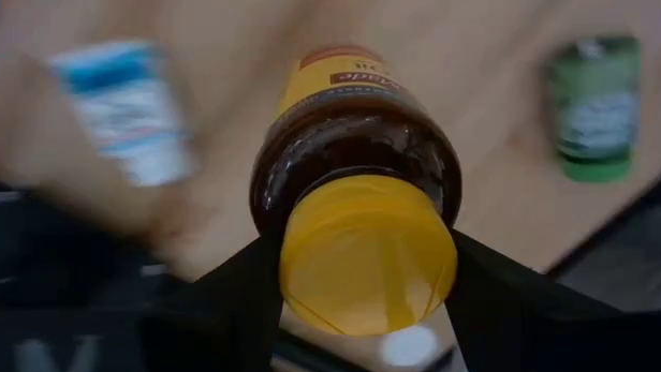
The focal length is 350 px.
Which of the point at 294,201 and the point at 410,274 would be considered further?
the point at 294,201

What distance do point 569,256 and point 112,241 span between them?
40.9cm

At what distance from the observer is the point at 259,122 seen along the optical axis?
0.252m

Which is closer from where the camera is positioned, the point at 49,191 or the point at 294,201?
the point at 294,201

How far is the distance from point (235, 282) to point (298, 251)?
19 mm

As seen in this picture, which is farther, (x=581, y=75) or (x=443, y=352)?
(x=443, y=352)

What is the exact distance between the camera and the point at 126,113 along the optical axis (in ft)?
0.663

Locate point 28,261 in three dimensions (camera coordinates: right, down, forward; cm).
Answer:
(-21.4, 5.3, 24.6)

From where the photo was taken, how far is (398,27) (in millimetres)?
234

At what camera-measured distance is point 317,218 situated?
3.34 inches

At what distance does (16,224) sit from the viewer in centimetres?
23.7

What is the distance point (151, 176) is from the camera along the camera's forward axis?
8.66 inches

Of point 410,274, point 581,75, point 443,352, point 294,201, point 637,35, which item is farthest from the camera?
point 443,352

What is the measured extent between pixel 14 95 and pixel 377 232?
272 mm

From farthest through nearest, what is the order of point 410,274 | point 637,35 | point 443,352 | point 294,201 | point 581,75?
point 443,352 > point 637,35 > point 581,75 > point 294,201 > point 410,274

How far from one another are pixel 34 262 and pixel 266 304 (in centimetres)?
25.7

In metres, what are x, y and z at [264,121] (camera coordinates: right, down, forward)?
(-0.048, -0.047, 0.253)

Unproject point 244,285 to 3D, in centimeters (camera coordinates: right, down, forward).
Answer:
(-1.7, 2.0, 6.9)

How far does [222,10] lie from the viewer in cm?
22.0

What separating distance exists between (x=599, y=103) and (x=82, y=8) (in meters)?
0.331

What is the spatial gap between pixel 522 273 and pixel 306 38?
0.204 meters

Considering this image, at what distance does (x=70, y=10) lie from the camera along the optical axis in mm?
211

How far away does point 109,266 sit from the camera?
261 millimetres
